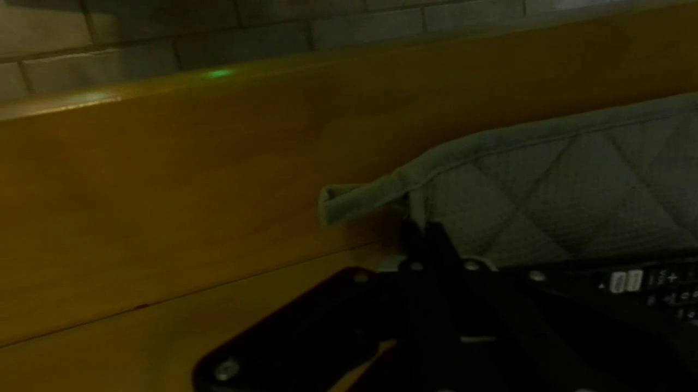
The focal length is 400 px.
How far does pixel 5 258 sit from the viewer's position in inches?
5.89

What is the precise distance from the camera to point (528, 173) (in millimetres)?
185

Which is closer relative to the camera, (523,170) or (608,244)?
(523,170)

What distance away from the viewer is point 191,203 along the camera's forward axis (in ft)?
0.54

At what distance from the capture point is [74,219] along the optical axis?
0.502 ft

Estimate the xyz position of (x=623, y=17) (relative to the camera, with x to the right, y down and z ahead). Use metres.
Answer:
(0.133, -0.089, 0.195)

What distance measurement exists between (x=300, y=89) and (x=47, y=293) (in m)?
0.13

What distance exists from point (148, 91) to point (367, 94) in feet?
0.28

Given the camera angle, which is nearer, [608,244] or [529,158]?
[529,158]

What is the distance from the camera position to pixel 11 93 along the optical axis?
0.85m

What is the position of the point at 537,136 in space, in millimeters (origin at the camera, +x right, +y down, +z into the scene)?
(85, -28, 183)

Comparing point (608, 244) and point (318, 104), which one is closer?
point (318, 104)

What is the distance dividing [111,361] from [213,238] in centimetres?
6.8

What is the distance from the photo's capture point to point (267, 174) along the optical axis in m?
0.17

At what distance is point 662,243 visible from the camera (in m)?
0.21

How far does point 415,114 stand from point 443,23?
1.02 meters

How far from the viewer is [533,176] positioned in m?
0.19

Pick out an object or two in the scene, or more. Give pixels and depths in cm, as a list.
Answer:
- mitts (545,190): 18.9 cm
